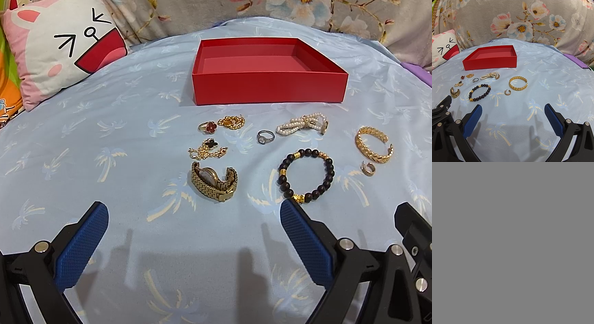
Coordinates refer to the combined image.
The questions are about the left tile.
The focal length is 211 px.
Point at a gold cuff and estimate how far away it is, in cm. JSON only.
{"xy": [373, 144], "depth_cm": 19.0}
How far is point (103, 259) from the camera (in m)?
0.136
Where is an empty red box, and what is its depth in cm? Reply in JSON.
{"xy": [267, 77], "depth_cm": 26.7}
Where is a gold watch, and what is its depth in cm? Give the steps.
Location: (214, 180)
Opposite edges: (190, 179), (236, 187)
Span in the image = sqrt((236 - 190)^2 + (187 - 179)^2) = 47 px
Real span ≈ 4.1 cm
Distance from the camera = focal length * real span / span in the image = 211 * 4.1 / 47 = 18.4 cm
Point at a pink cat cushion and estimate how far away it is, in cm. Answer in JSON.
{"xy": [61, 40], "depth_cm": 42.6}
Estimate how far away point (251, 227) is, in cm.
14.7
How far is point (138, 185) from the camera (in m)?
0.197
